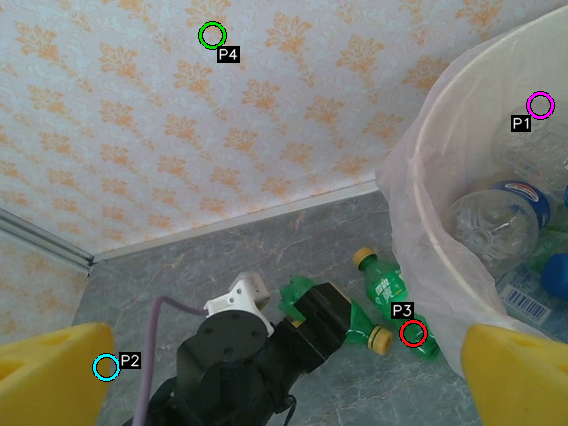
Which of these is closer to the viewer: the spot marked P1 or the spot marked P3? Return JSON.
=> {"value": "spot marked P1"}
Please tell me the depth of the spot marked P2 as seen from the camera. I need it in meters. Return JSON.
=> {"value_m": 0.092}
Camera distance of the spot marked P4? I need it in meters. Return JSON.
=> {"value_m": 0.418}
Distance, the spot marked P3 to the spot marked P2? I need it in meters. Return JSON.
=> {"value_m": 0.379}
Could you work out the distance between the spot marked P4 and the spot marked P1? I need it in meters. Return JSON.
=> {"value_m": 0.351}
